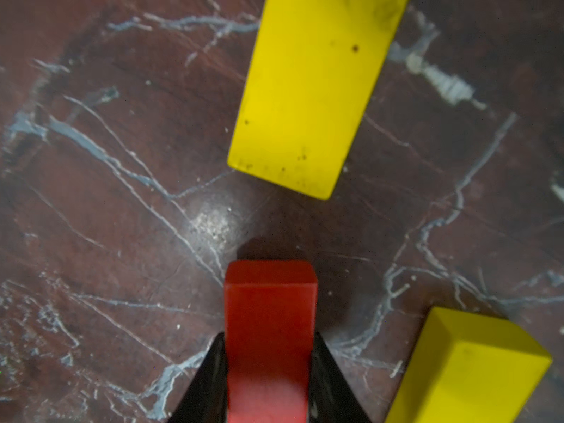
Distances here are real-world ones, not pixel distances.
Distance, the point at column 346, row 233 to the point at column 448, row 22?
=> 6.1 centimeters
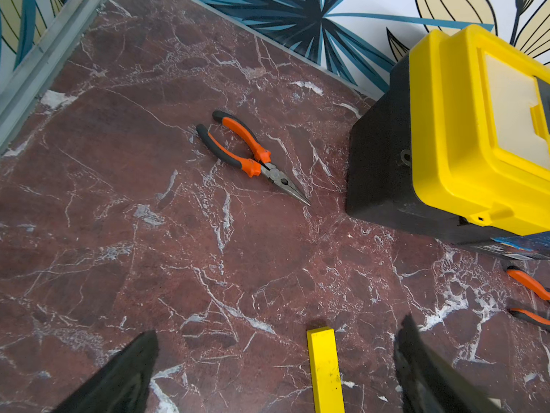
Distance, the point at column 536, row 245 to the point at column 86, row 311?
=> 47.7 centimeters
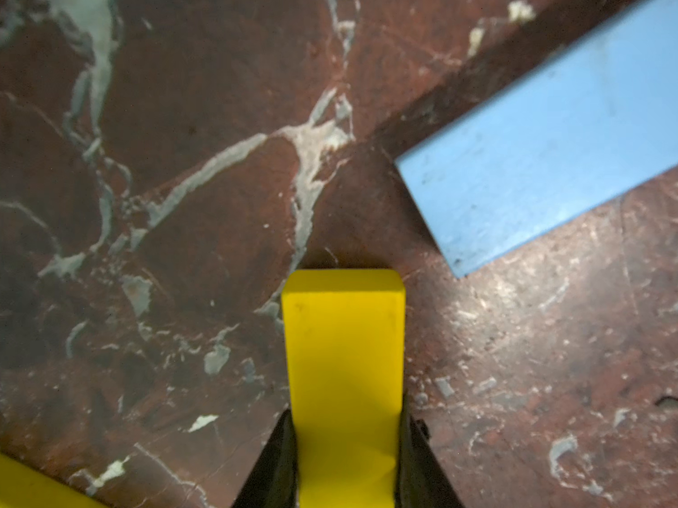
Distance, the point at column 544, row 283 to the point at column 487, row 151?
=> 4.3 centimeters
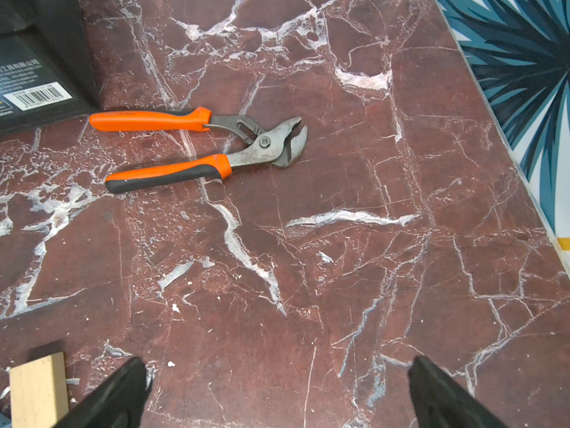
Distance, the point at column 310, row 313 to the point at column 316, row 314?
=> 0.6 centimeters
